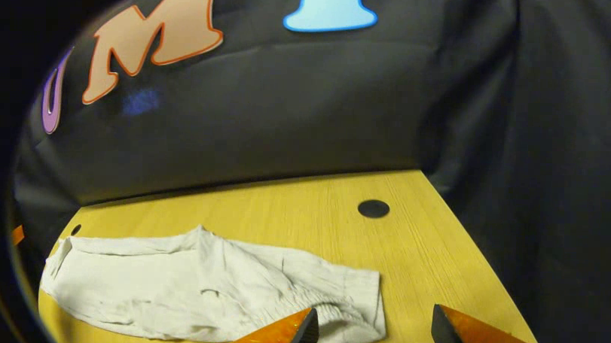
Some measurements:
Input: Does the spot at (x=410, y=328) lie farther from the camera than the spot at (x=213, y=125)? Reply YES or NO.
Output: NO.
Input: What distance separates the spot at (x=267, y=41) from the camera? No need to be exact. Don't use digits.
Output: Thirty-eight centimetres.
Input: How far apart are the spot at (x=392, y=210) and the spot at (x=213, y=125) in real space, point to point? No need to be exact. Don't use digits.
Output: Thirty-eight centimetres.
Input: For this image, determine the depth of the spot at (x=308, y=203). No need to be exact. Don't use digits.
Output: Forty-five centimetres.
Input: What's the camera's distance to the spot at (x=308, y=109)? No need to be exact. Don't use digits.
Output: Forty-three centimetres.
